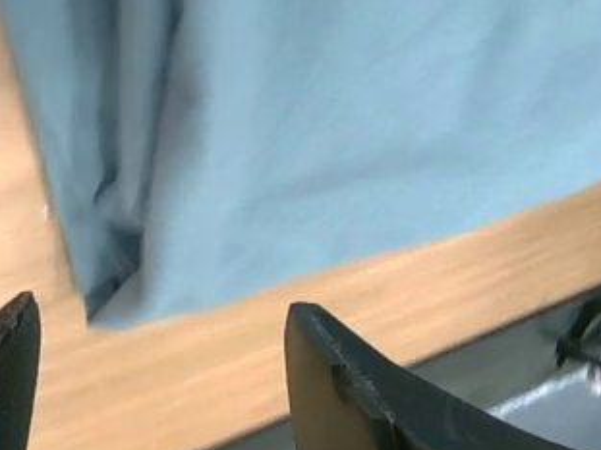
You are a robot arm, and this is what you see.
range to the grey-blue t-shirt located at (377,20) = 8.2 inches
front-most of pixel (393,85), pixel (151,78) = pixel (151,78)
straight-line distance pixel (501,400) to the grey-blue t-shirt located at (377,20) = 15.4 inches
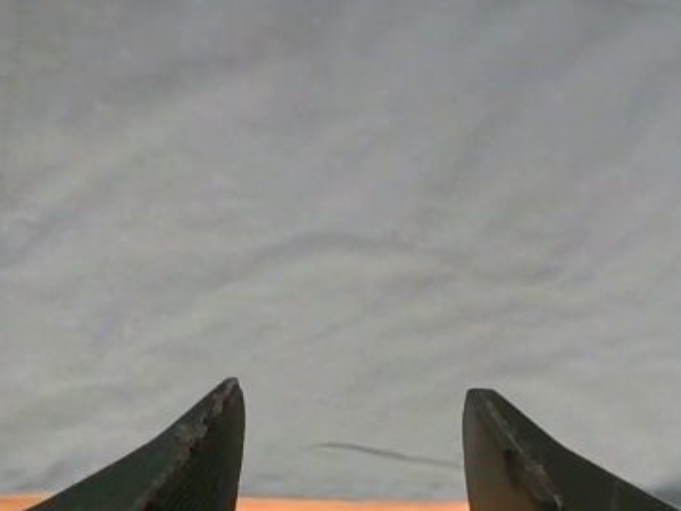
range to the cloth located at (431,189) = 10.2 inches
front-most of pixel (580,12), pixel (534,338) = pixel (580,12)
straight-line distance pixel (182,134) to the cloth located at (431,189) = 3.4 inches
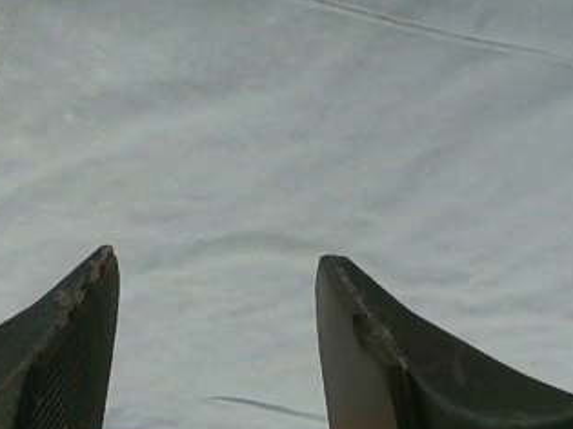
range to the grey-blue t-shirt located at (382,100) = 8.9 inches
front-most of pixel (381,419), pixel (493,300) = pixel (381,419)
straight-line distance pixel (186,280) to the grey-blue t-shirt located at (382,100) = 4.0 inches
